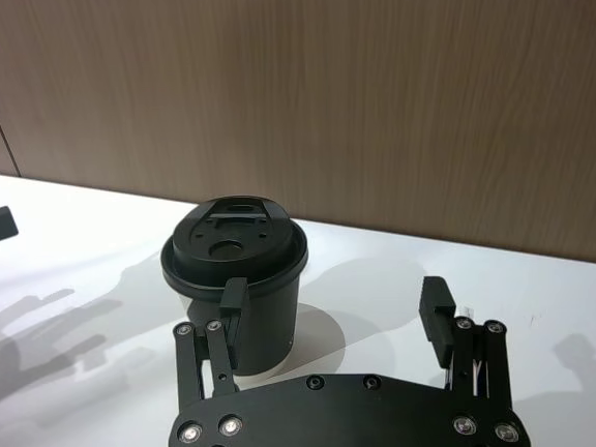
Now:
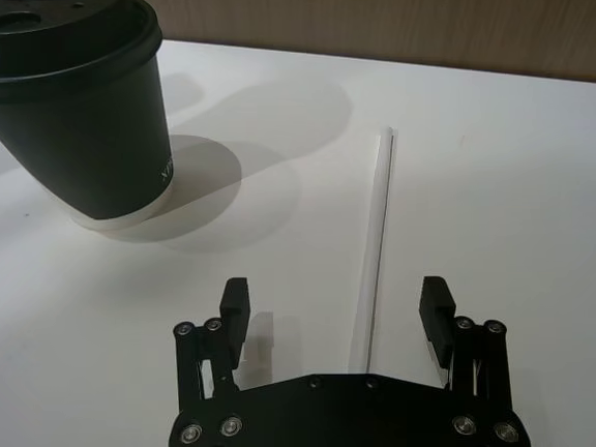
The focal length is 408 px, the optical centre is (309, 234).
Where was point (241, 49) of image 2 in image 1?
[336, 227]
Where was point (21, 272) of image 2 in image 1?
[176, 416]
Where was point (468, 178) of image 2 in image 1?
[540, 357]
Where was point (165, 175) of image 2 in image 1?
[290, 343]
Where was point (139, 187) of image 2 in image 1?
[273, 354]
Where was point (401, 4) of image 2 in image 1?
[471, 202]
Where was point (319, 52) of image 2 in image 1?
[400, 232]
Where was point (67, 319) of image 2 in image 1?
out of view
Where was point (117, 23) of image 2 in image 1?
[285, 248]
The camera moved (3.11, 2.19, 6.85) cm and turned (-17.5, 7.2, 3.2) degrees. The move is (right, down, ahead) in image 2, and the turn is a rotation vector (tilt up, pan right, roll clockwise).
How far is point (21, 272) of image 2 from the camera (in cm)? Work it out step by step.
Match in image 1: (176, 416)
Lens distortion: small
With the camera's turn undone = (176, 416) rotated by (17.5, -7.2, -3.2) degrees = (138, 294)
Disparity in x = 138 - 21 = 117 px
Pixels from centre = 138 - 309 = -171 px
Depth = (focal length * move right - pixels from centre * move ahead) / disparity = (408 * 3.11 - (-171) * 6.85) / 117 = (1268.88 - (-1171.35)) / 117 = 2440.23 / 117 = 20.9 cm
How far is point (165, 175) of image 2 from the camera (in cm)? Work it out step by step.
Match in image 1: (290, 343)
Lens distortion: small
With the camera's turn undone = (290, 343) rotated by (17.5, -7.2, -3.2) degrees = (242, 219)
Disparity in x = 242 - 165 = 77 px
Pixels from centre = 242 - 309 = -67 px
Depth = (focal length * move right - pixels from centre * move ahead) / disparity = (408 * 3.11 - (-67) * 6.85) / 77 = (1268.88 - (-458.95)) / 77 = 1727.83 / 77 = 22.4 cm
